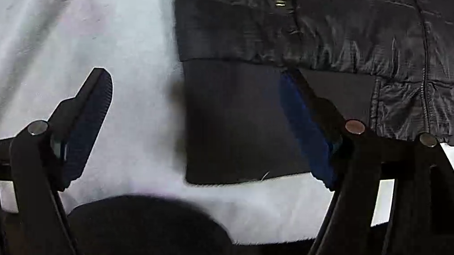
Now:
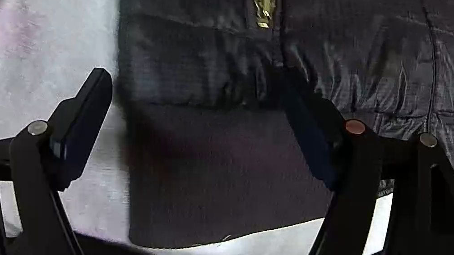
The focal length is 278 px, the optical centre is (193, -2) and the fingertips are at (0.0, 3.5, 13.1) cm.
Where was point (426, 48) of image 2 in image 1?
[416, 26]
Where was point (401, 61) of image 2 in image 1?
[393, 34]
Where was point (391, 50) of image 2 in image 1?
[383, 24]
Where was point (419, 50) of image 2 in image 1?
[409, 27]
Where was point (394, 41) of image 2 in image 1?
[385, 18]
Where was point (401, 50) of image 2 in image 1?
[392, 25]
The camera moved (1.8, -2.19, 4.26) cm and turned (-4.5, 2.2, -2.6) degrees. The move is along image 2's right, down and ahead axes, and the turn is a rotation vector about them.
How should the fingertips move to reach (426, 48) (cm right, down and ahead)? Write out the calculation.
Same point in image 1: (416, 26)
Lens distortion: too large to triangulate
Depth ≈ 16.2 cm
Right of the camera ≈ 18.8 cm
Down from the camera ≈ 4.1 cm
From the fingertips = (right, down, depth) − fingertips = (18.8, 4.1, 16.2) − (0.0, 3.5, 13.1) = (18.8, 0.6, 3.1) cm
Between the fingers? no
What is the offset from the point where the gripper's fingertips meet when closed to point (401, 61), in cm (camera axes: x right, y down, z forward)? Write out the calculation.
Same point in image 1: (393, 34)
Lens distortion: too large to triangulate
Depth ≈ 14.9 cm
Right of the camera ≈ 14.4 cm
Down from the camera ≈ 4.4 cm
From the fingertips = (right, down, depth) − fingertips = (14.4, 4.4, 14.9) − (0.0, 3.5, 13.1) = (14.4, 0.9, 1.8) cm
Between the fingers? no
